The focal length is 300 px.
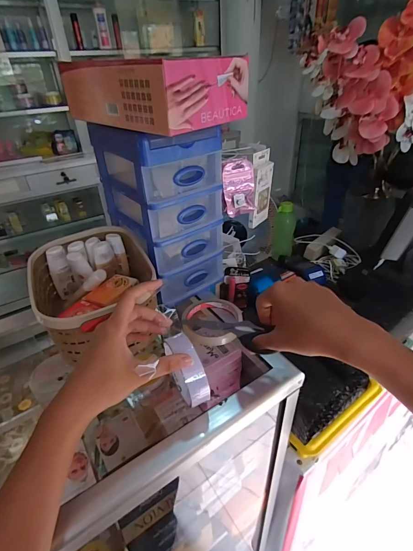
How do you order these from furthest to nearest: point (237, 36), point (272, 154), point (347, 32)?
point (272, 154)
point (237, 36)
point (347, 32)

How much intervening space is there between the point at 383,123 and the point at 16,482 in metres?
0.977

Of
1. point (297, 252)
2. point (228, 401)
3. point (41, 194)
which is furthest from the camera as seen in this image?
point (41, 194)

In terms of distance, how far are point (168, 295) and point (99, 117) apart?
271 mm

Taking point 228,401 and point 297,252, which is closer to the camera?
point 228,401

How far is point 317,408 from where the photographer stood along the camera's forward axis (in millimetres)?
430

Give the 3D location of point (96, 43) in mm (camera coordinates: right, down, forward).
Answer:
(-547, -1152, 1511)

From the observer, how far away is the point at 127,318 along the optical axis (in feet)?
1.011

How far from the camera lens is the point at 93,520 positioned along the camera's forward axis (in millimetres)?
285

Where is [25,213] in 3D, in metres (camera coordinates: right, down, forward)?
(-0.910, -0.310, 1.532)

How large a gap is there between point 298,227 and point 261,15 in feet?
5.081

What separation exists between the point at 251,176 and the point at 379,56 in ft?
1.651

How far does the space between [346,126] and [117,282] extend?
0.810 meters

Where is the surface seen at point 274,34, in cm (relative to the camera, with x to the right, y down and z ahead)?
(48.1, -170.7, 215.1)

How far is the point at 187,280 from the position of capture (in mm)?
504

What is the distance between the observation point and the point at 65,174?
1.495 meters

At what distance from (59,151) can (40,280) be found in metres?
1.382

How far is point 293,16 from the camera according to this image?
188.3 cm

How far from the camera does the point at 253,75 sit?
2026 millimetres

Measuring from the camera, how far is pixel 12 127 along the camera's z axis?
1.656 metres

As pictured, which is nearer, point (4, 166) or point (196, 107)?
point (196, 107)

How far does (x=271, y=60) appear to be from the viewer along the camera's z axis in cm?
226.3
